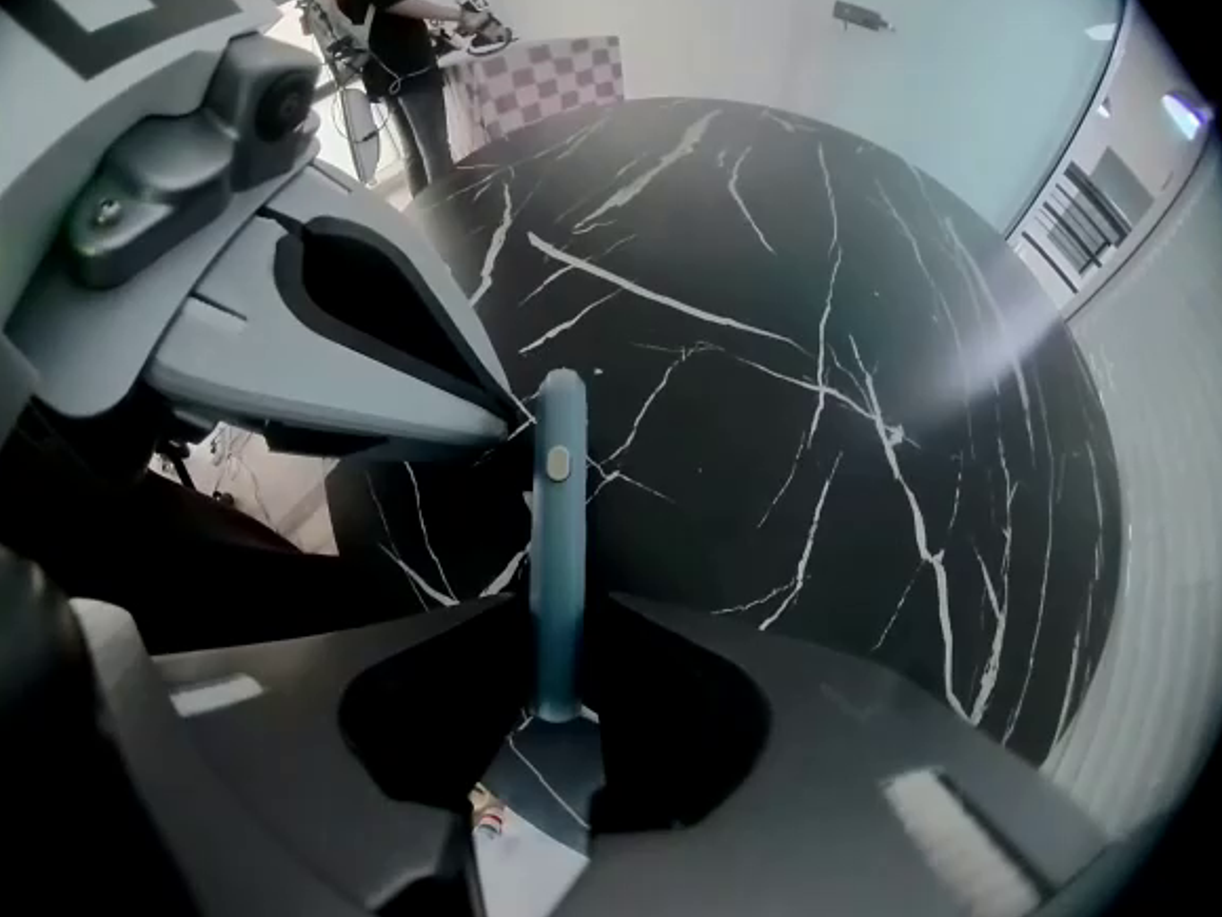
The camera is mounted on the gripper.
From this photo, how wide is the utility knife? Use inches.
0.7 in
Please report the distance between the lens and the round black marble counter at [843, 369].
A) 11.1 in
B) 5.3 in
B
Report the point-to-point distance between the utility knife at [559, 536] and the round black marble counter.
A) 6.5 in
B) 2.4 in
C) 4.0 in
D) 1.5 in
A
